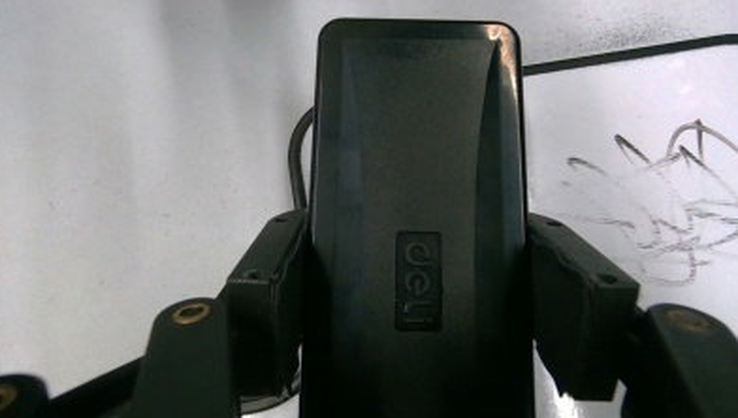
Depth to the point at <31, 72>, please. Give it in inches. Close to 5.1in.
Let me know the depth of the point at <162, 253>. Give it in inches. The point at <162, 253> sits about 4.8in away.
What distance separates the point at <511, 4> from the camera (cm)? The camera is 13.7cm from the point at <511, 4>.
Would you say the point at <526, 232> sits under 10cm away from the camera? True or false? true
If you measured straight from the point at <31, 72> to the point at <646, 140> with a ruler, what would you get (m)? I'd say 0.196m.
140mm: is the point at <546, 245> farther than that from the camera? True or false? false
